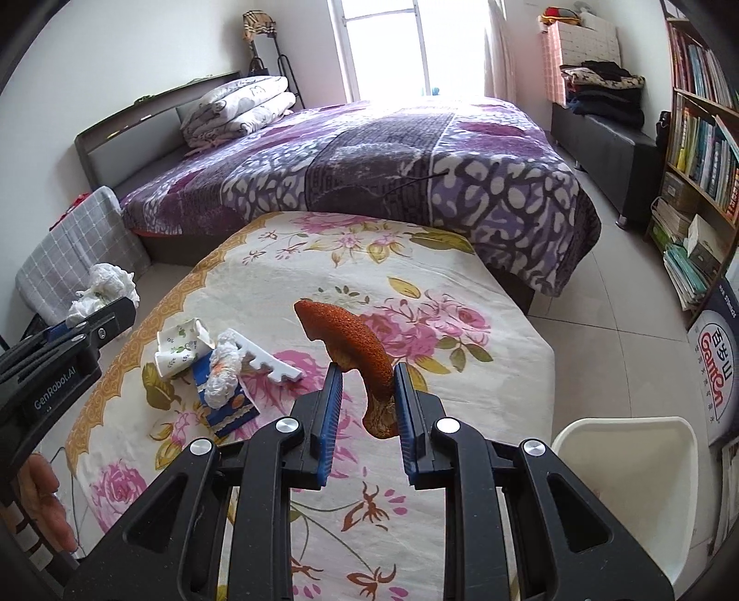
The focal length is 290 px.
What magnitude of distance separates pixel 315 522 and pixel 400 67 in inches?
110.85

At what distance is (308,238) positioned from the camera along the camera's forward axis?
1.556ft

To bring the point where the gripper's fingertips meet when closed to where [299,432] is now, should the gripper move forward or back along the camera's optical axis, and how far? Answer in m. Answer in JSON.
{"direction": "back", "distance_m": 0.055}

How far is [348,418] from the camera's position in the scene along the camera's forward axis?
0.25 metres

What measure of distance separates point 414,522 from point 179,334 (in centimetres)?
35.5

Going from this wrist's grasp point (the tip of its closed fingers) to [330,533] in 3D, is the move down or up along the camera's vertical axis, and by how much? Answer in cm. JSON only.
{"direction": "down", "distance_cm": 15.2}

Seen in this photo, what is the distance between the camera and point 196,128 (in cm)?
132.9

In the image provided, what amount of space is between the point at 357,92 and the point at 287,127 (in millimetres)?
1441

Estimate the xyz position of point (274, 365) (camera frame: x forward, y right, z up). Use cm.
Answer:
(29.0, -10.3, -6.8)

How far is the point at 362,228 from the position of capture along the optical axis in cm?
47.7

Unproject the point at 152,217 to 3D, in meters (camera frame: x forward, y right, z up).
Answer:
(0.851, -0.862, 0.337)

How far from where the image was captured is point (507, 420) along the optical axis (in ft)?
0.73

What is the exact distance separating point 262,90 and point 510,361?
1.99m

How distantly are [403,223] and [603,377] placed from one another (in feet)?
1.81

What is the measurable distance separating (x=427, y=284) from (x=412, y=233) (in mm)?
130

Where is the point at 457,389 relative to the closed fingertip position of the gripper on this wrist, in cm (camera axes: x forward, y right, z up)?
(12.5, 8.2, -4.6)

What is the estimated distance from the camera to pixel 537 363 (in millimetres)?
255

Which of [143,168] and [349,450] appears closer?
[349,450]

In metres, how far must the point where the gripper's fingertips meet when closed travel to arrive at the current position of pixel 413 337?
0.18

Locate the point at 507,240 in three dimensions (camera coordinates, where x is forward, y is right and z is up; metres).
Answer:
(0.443, 0.238, 0.107)

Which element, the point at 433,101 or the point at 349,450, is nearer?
the point at 349,450

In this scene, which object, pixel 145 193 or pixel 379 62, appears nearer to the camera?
pixel 145 193

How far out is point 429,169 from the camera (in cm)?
46.4

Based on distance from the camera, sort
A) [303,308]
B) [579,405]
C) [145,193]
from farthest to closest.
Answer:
[145,193], [579,405], [303,308]

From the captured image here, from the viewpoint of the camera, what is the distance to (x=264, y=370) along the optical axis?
29.2 cm

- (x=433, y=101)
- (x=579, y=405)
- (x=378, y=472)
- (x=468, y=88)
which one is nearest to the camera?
(x=378, y=472)

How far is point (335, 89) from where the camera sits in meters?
2.10
